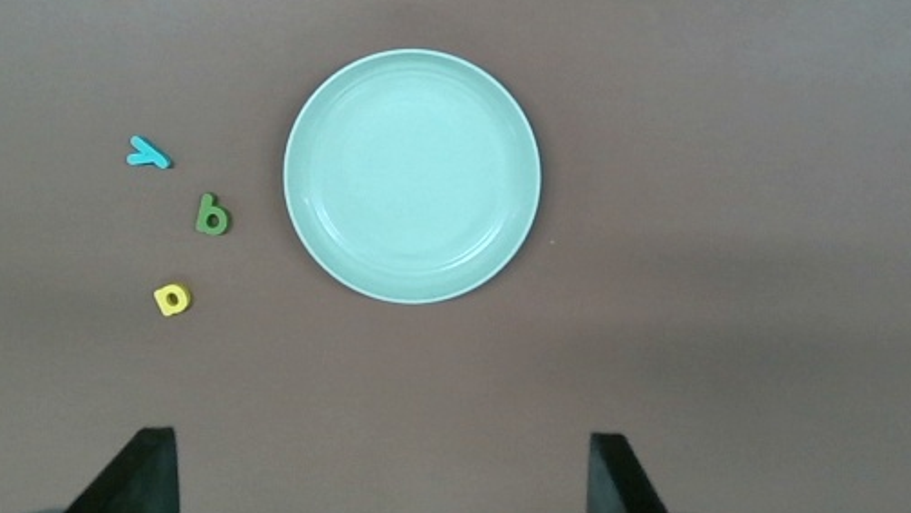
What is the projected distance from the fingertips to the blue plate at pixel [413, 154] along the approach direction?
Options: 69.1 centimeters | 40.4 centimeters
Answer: 40.4 centimeters
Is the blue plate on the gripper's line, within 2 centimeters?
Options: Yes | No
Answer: No
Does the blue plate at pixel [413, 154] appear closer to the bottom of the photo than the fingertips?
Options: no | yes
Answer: no
